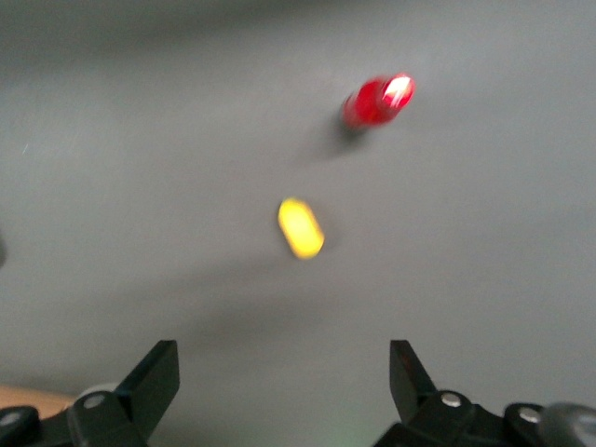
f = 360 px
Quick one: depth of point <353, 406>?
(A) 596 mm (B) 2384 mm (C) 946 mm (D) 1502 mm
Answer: (A)
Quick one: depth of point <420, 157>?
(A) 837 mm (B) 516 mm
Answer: (B)
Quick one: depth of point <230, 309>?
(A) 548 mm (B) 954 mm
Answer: (A)
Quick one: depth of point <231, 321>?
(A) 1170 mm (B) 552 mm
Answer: (B)
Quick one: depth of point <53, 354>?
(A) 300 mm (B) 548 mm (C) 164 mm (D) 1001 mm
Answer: (B)
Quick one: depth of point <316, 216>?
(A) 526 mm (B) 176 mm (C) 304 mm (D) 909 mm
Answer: (A)
